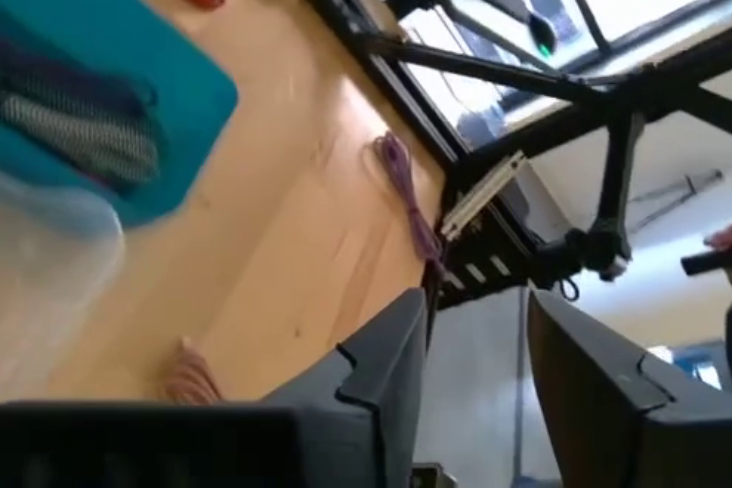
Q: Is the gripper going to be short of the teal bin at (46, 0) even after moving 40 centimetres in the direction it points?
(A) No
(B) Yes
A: A
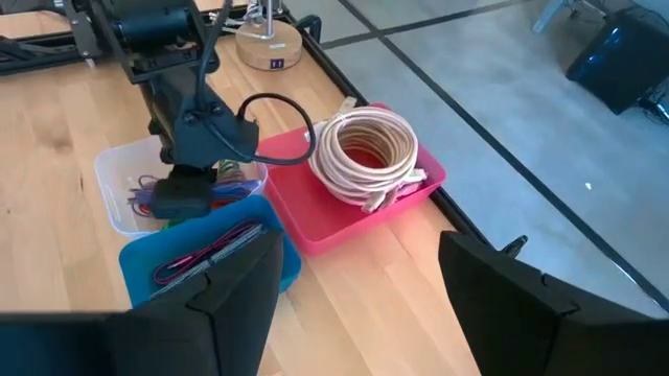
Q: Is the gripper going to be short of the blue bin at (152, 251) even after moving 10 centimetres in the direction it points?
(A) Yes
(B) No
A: A
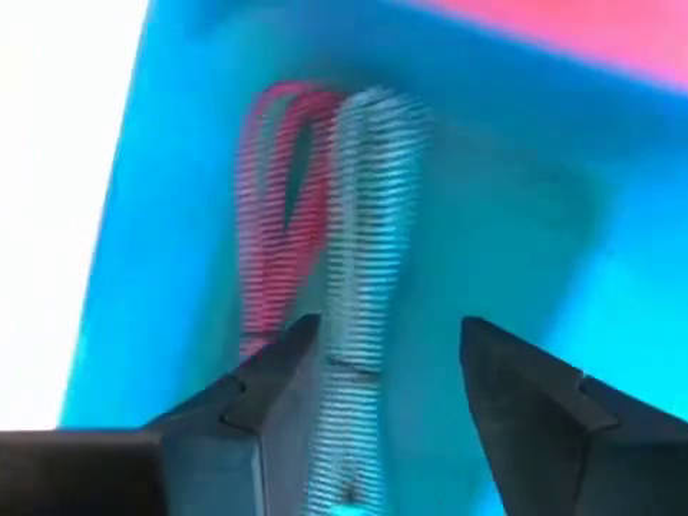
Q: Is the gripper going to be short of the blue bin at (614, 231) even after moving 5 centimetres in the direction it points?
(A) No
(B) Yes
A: A
